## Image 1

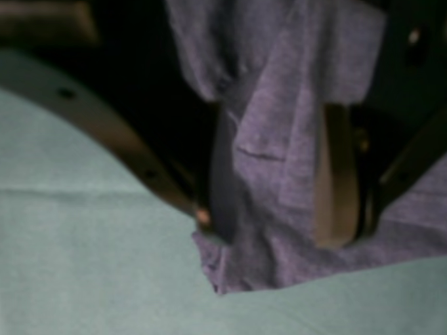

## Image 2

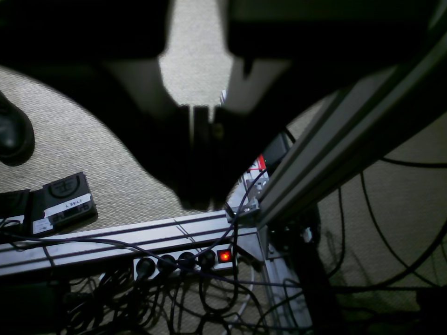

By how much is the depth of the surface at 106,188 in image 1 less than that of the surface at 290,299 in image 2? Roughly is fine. 23 cm.
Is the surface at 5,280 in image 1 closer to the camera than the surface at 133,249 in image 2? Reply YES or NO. YES.
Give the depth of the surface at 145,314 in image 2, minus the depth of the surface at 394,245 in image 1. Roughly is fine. 25 cm.
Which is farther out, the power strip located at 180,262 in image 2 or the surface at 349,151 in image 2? The power strip located at 180,262 in image 2.
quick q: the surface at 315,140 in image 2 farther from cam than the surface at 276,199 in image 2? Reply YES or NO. NO.
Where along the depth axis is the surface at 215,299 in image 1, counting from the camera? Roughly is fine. 26 cm.
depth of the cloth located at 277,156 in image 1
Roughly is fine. 20 cm.
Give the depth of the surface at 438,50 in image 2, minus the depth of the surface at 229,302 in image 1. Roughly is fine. -9 cm.
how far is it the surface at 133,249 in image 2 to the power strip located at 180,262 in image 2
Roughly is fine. 10 cm.
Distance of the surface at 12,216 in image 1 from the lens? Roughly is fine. 30 cm.
